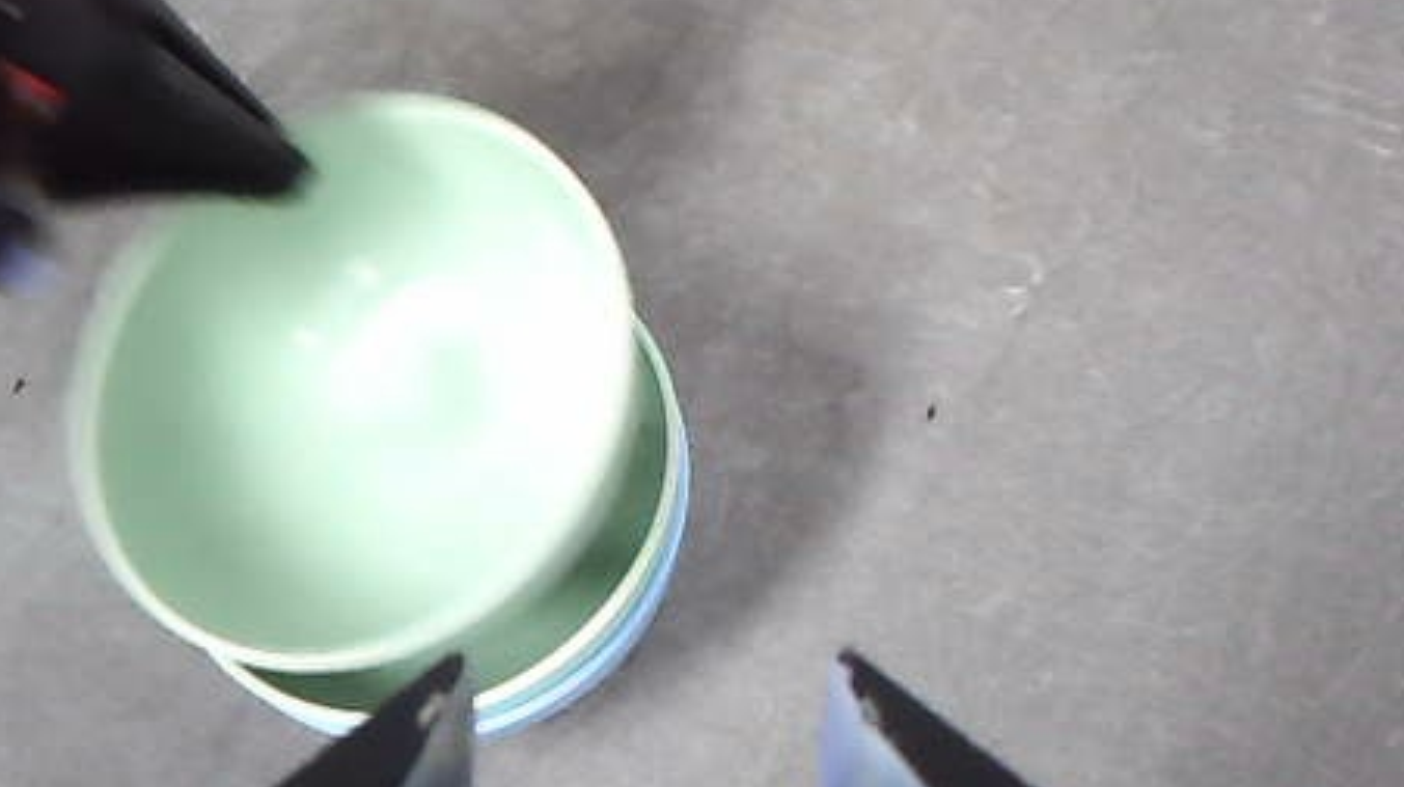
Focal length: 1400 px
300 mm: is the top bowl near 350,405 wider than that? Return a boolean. False
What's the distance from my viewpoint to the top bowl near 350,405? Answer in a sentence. The distance from the camera to the top bowl near 350,405 is 35.3 cm.
